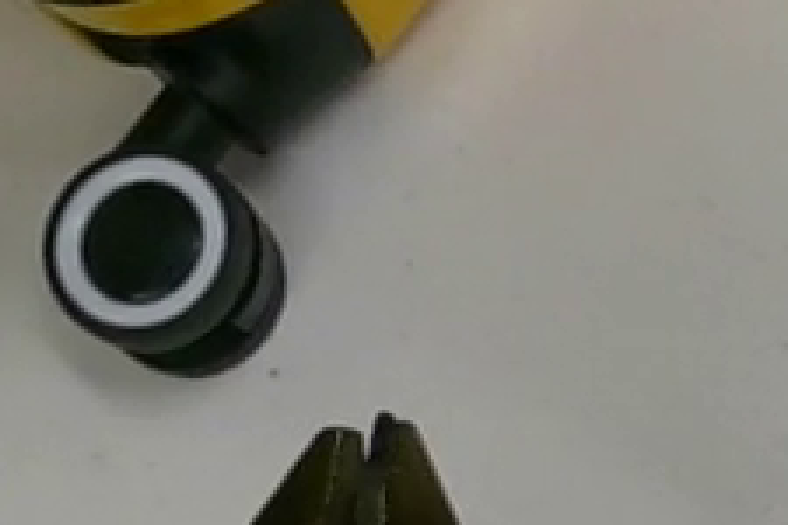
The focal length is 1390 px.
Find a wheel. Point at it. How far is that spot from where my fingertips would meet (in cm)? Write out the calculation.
Where the fingertips would meet: at (371, 455), depth ≈ 14.9 cm
Wheel: at (159, 257), depth ≈ 34.9 cm
Forward = object depth - fingertip depth = 34.9 - 14.9 = 20.0 cm
Right of the fingertips ≈ -6.0 cm
Down from the fingertips ≈ -2.4 cm
Straight-line distance = √(forward² + right² + down²) = √(20.0² + (-6.0)² + (-2.4)²) = 21.0 cm
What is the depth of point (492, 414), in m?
0.361
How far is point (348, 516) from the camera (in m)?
0.115
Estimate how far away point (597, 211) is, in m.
0.371
